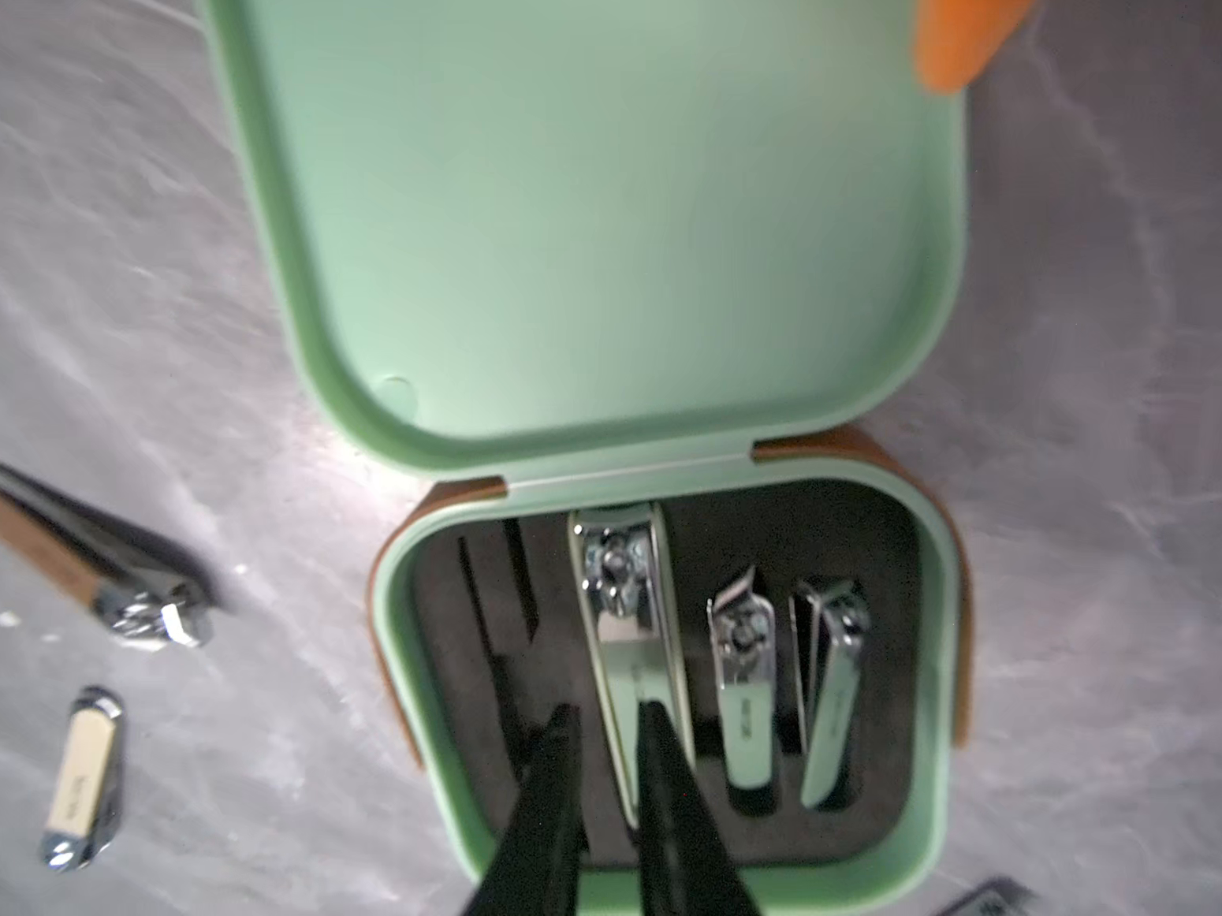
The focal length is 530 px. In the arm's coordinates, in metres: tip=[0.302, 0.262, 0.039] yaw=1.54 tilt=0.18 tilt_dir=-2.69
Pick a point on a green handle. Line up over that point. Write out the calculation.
Green handle: at (622, 591)
Spot straight below the gripper: (590, 669)
Offset right in the picture ≈ 0.005 m
Offset up in the picture ≈ 0.018 m
Picture right, in the arm's axes = (cos(yaw), sin(yaw)) = (cos(1.54), sin(1.54)) = (0.031, 1.000)
Picture up, in the arm's axes = (-sin(yaw), cos(yaw)) = (-1.000, 0.031)
Move = offset right × picture right + offset up × picture up = 0.005 × (0.031, 1.000) + 0.018 × (-1.000, 0.031) = (-0.018, 0.006) m
Goal = tip + move = (0.302, 0.262) + (-0.018, 0.006) = (0.284, 0.268) m
Distance to move = √((-0.018)² + 0.006²) = 0.019 m
Lined up before the move (within 0.02 m)? 0.019 < 0.02, so yes
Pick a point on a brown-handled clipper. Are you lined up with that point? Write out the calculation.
Brown-handled clipper: at (83, 558)
Spot straight below the gripper: (590, 669)
Offset right in the picture ≈ -0.116 m
Offset up in the picture ≈ 0.015 m
Picture right, in the arm's axes = (cos(yaw), sin(yaw)) = (cos(1.54), sin(1.54)) = (0.031, 1.000)
Picture up, in the arm's axes = (-sin(yaw), cos(yaw)) = (-1.000, 0.031)
Move = offset right × picture right + offset up × picture up = -0.116 × (0.031, 1.000) + 0.015 × (-1.000, 0.031) = (-0.019, -0.116) m
Goal = tip + move = (0.302, 0.262) + (-0.019, -0.116) = (0.283, 0.146) m
Distance to move = √((-0.019)² + (-0.116)²) = 0.118 m
Lined up (within 0.02 m)? 0.118 ≥ 0.02, so no
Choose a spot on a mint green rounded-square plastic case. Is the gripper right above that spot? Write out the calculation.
Mint green rounded-square plastic case: at (601, 214)
Spot straight below the gripper: (590, 669)
Offset right in the picture ≈ -0.001 m
Offset up in the picture ≈ 0.083 m
Picture right, in the arm's axes = (cos(yaw), sin(yaw)) = (cos(1.54), sin(1.54)) = (0.031, 1.000)
Picture up, in the arm's axes = (-sin(yaw), cos(yaw)) = (-1.000, 0.031)
Move = offset right × picture right + offset up × picture up = -0.001 × (0.031, 1.000) + 0.083 × (-1.000, 0.031) = (-0.083, 0.002) m
Goal = tip + move = (0.302, 0.262) + (-0.083, 0.002) = (0.219, 0.264) m
Distance to move = √((-0.083)² + 0.002²) = 0.083 m
Lined up (within 0.02 m)? 0.083 ≥ 0.02, so no
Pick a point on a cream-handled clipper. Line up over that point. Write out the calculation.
Cream-handled clipper: at (83, 776)
Spot straight below the gripper: (590, 669)
Offset right in the picture ≈ -0.141 m
Offset up in the picture ≈ -0.052 m
Picture right, in the arm's axes = (cos(yaw), sin(yaw)) = (cos(1.54), sin(1.54)) = (0.031, 1.000)
Picture up, in the arm's axes = (-sin(yaw), cos(yaw)) = (-1.000, 0.031)
Move = offset right × picture right + offset up × picture up = -0.141 × (0.031, 1.000) + (-0.052) × (-1.000, 0.031) = (0.048, -0.143) m
Goal = tip + move = (0.302, 0.262) + (0.048, -0.143) = (0.350, 0.119) m
Distance to move = √(0.048² + (-0.143)²) = 0.151 m
Lined up before the move (within 0.02 m)? 0.151 ≥ 0.02, so no
